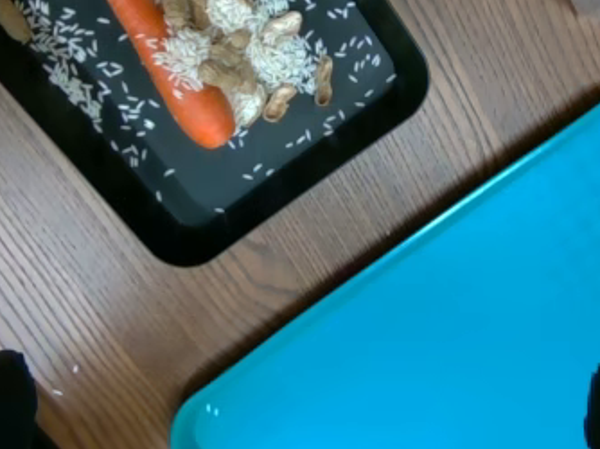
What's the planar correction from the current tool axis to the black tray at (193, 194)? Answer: 7.4 cm left and 9.7 cm down
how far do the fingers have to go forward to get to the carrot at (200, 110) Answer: 23.6 cm
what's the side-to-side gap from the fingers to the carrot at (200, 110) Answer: 6.2 cm left
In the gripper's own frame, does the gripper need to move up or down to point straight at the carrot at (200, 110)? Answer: down
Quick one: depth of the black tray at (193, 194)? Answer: 36.3 cm
